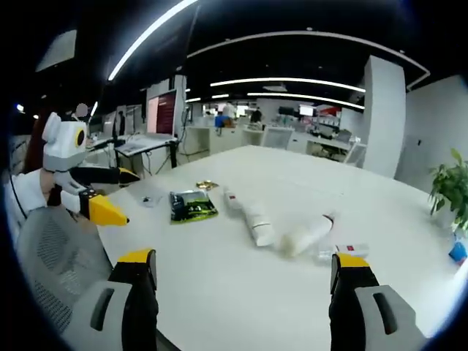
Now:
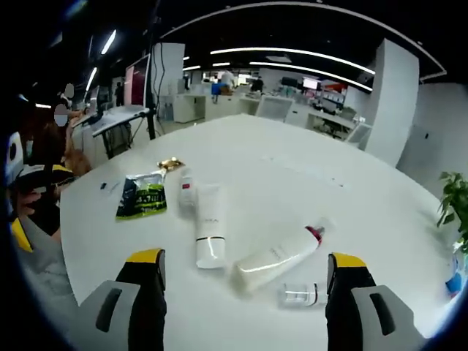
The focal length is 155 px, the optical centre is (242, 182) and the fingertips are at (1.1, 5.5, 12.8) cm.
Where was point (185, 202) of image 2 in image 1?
[235, 207]
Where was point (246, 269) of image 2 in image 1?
[292, 236]
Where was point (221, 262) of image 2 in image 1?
[273, 238]
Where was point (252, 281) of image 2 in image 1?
[297, 245]
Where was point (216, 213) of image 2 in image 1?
[261, 211]
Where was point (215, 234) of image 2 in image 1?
[265, 222]
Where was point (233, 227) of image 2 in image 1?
[272, 221]
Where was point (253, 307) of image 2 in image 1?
[297, 265]
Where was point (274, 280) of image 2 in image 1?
[308, 248]
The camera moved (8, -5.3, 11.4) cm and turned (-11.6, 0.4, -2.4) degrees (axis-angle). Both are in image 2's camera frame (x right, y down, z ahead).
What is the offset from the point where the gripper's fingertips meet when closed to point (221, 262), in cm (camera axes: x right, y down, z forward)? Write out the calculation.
In image 1: (273, 238)
Lens distortion: too large to triangulate
Depth ≈ 18.0 cm
Right of the camera ≈ -2.8 cm
Down from the camera ≈ 10.2 cm
Offset = (right, down, depth) - fingertips = (-2.8, 10.2, 18.0) - (1.1, 5.5, 12.8) = (-3.9, 4.7, 5.2) cm
Between the fingers? no
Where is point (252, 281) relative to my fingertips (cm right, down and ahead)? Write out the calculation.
In image 1: (297, 245)
Lens distortion: too large to triangulate
Depth ≈ 14.9 cm
Right of the camera ≈ 1.1 cm
Down from the camera ≈ 11.2 cm
Offset = (right, down, depth) - fingertips = (1.1, 11.2, 14.9) - (1.1, 5.5, 12.8) = (0.0, 5.7, 2.1) cm
Between the fingers? no
